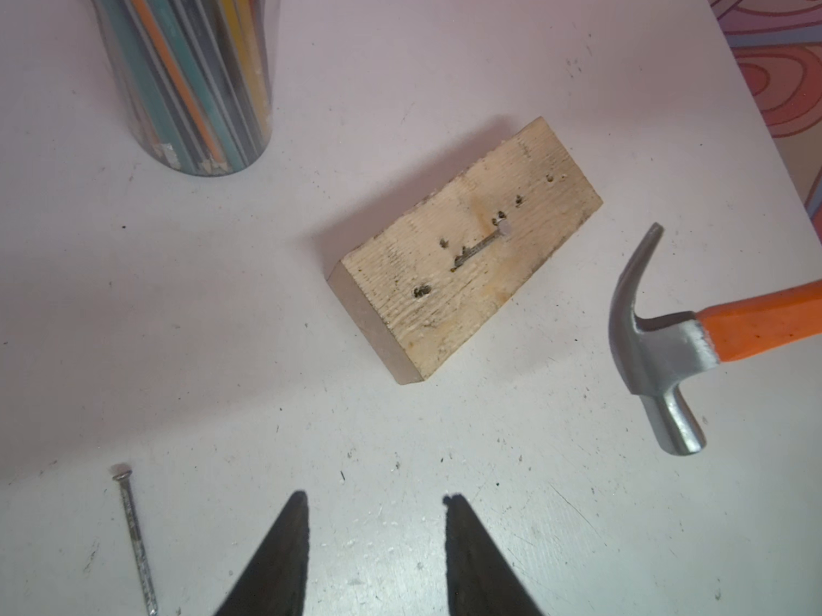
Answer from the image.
[request] Shift needed to aim at the loose nail @ (137, 543), excluding any forward motion?
[a] 114 millimetres left; 86 millimetres up
[b] 114 millimetres right; 86 millimetres down
[c] 114 millimetres right; 86 millimetres up
[d] 114 millimetres left; 86 millimetres down
[reply] d
[request] What is the Euclidean distance from the gripper fingertips to the bent nail @ (476, 248)?
[a] 301 millimetres
[b] 549 millimetres
[c] 1001 millimetres
[d] 165 millimetres
[reply] d
[request] Measured only along the gripper's pointing direction, how far away from the fingertips is the loose nail @ (137, 543)?
[a] 83 millimetres
[b] 146 millimetres
[c] 47 millimetres
[d] 27 millimetres
[reply] c
